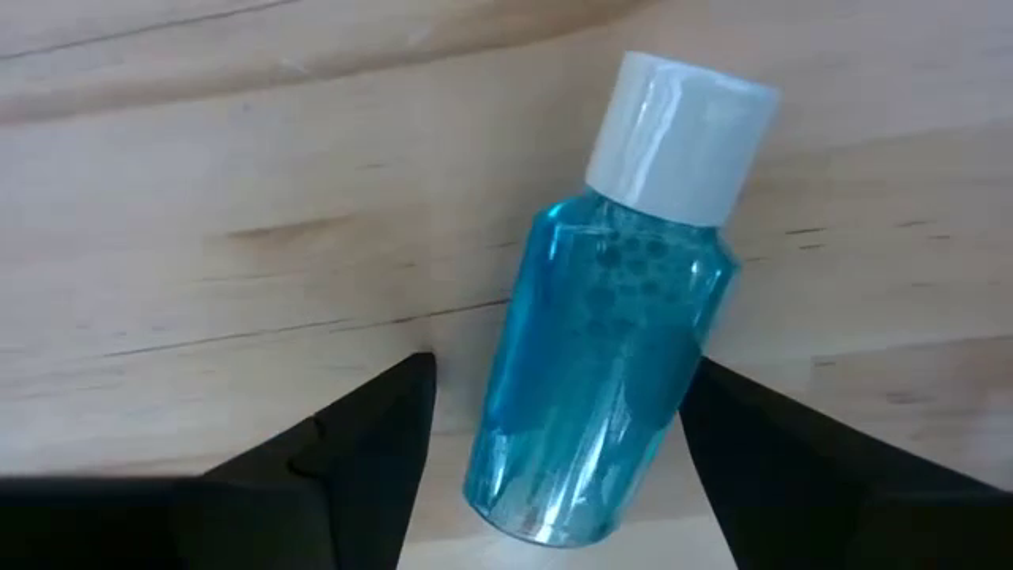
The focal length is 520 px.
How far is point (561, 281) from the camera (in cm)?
8.0
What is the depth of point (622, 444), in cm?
8.8
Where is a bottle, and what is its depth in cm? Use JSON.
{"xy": [627, 266], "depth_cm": 7.8}
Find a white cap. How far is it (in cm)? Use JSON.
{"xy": [687, 117], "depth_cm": 7.3}
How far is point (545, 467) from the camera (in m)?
0.09
